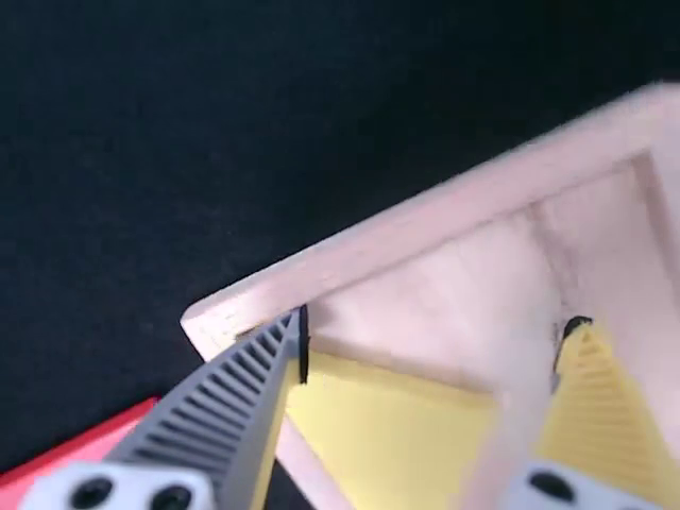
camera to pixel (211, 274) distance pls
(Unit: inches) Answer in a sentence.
From the viewpoint of this photo, pixel (211, 274) is 4.4 inches away.
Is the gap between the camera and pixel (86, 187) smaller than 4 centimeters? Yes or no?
No
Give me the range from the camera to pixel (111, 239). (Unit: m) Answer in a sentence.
Pixel (111, 239) appears at a camera distance of 0.109 meters.
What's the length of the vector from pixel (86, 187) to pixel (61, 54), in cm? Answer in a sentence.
The real-world distance between pixel (86, 187) and pixel (61, 54) is approximately 2.7 centimeters.
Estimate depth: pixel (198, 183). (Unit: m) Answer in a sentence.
The distance from the camera to pixel (198, 183) is 0.105 meters.
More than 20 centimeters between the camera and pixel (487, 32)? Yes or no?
No
